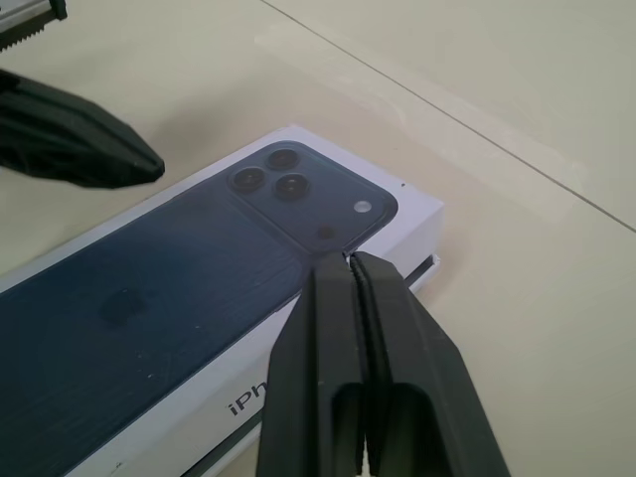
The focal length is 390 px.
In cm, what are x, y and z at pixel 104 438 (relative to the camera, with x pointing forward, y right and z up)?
(9.3, -5.0, -4.8)

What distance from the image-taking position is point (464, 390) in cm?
6.1

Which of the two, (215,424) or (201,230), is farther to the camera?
(201,230)

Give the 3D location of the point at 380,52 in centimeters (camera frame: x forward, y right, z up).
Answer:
(28.9, 5.0, 13.8)

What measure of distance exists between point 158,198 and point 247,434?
0.096m

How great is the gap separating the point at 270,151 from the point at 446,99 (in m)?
0.147

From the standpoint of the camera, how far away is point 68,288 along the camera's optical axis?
12.6 cm

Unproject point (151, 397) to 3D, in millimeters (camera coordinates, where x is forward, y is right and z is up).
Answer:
(103, -43, -42)

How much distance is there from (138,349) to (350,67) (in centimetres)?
23.9

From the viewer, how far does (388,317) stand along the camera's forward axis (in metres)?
0.068

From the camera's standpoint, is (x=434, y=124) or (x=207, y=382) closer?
(x=207, y=382)

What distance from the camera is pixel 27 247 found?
18.0 cm

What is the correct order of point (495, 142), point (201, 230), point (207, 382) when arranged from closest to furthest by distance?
point (207, 382)
point (201, 230)
point (495, 142)

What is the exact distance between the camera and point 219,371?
0.107 m

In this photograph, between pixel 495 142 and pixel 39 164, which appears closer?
pixel 39 164

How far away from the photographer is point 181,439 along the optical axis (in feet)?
0.334

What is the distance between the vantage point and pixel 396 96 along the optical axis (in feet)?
0.848

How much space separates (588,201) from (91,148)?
237 mm

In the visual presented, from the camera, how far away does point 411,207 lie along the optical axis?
0.147 metres

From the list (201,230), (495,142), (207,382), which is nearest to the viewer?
(207,382)

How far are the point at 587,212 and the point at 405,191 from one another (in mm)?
120

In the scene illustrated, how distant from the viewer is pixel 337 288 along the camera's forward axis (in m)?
0.074

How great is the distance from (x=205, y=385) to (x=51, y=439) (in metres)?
0.037
